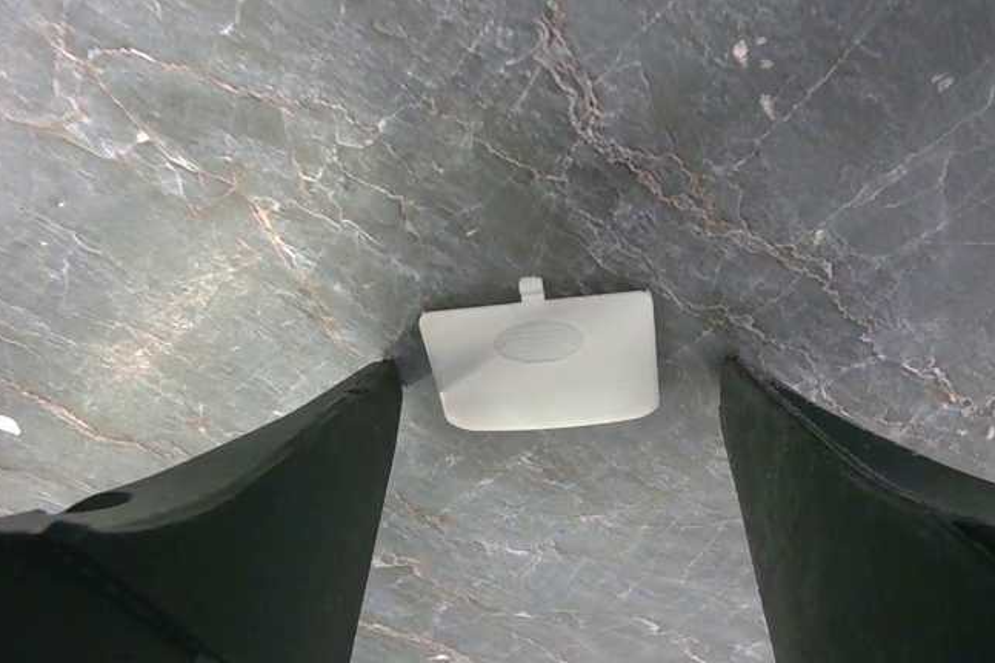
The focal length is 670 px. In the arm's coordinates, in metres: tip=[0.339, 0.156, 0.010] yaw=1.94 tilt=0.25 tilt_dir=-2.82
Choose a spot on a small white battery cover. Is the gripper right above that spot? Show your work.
Small white battery cover: at (542, 360)
Going straight down, the gripper lands at: (558, 372)
Offset right in the image ≈ -0.004 m
Offset up in the image ≈ 0.007 m
Image right, in the arm's axes = (cos(yaw), sin(yaw)) = (cos(1.94), sin(1.94)) = (-0.361, 0.933)
Image up, in the arm's axes = (-sin(yaw), cos(yaw)) = (-0.933, -0.361)
Move = offset right × image right + offset up × image up = -0.004 × (-0.361, 0.933) + 0.007 × (-0.933, -0.361) = (-0.005, -0.006) m
New position = tip + move = (0.339, 0.156) + (-0.005, -0.006) = (0.334, 0.150) m
Length of the move = √((-0.005)² + (-0.006)²) = 0.008 m
Lined up (within 0.02 m)? 0.008 < 0.02, so yes
